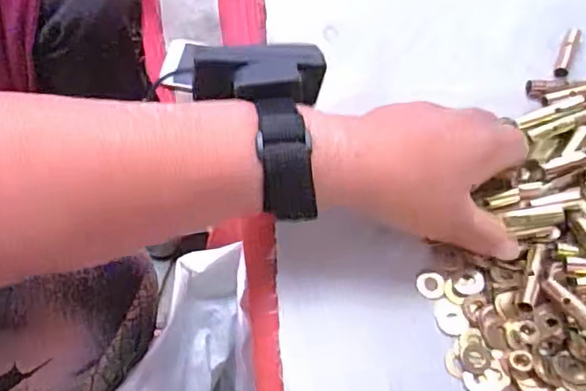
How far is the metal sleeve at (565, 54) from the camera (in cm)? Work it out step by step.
Edges: (576, 28), (558, 79)
True size ~ 3.8 cm
Apparent size = sqrt((576 - 558)**2 + (79 - 28)**2) = 54 px
Focal length ~ 580 px
Depth = focal length * true size / apparent size = 580 * 3.8 / 54 = 40.8 cm
